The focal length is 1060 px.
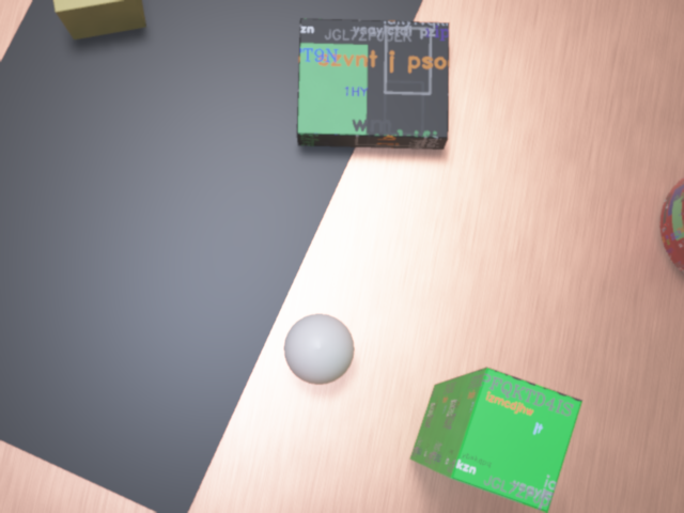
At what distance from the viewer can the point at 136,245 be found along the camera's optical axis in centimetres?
61.5

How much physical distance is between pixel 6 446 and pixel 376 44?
0.311m

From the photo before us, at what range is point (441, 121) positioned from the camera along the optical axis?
1.972ft

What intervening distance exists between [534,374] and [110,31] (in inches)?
12.65

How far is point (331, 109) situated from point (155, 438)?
211 mm

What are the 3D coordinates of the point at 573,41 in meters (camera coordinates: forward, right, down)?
(0.640, 0.140, -0.130)

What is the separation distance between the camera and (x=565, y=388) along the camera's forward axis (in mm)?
608

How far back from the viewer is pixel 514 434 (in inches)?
15.82

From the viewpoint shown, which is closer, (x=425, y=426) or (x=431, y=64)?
(x=425, y=426)

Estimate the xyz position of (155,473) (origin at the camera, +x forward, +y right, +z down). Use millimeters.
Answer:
(595, -105, 122)

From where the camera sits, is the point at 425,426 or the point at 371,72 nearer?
the point at 425,426

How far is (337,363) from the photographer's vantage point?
1.883 feet

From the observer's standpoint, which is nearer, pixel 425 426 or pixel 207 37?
pixel 425 426

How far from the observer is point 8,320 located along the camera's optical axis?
0.607 m

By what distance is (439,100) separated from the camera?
1.978ft

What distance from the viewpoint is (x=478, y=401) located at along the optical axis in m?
0.404

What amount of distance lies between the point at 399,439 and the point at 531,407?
0.208 meters
